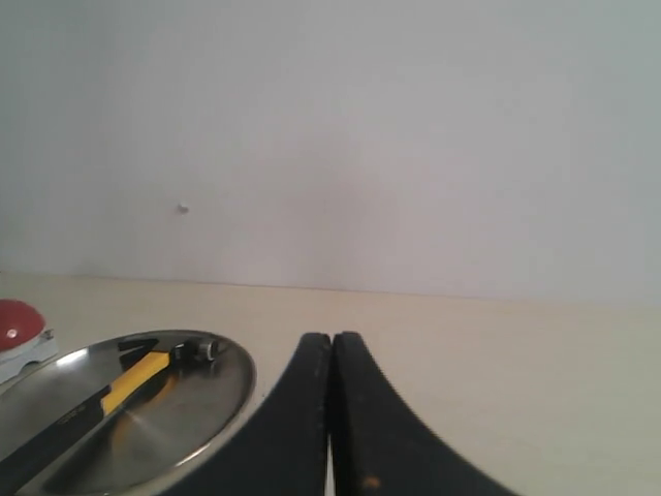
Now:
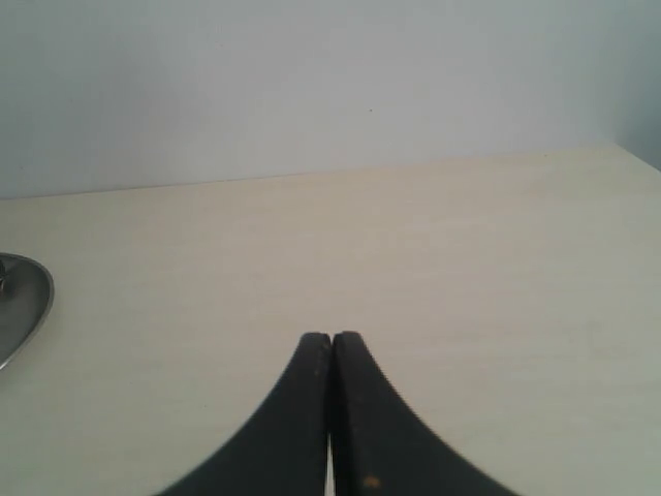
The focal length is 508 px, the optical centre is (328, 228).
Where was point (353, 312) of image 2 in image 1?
[551, 468]
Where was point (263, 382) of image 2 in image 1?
out of view
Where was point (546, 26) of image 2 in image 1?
out of view
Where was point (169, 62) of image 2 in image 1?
[381, 182]
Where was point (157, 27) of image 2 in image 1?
[376, 152]
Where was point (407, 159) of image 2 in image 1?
[615, 299]
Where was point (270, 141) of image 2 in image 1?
[463, 260]
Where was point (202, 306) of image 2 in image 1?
hidden
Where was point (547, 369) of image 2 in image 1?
out of view
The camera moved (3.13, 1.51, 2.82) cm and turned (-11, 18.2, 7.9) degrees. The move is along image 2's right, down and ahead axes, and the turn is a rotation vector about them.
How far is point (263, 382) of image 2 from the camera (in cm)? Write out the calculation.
Match in image 1: out of view, so can't triangulate
Estimated depth ≈ 36.8 cm
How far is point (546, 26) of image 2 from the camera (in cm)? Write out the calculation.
Match in image 1: out of view, so can't triangulate
Estimated depth ≈ 60.4 cm
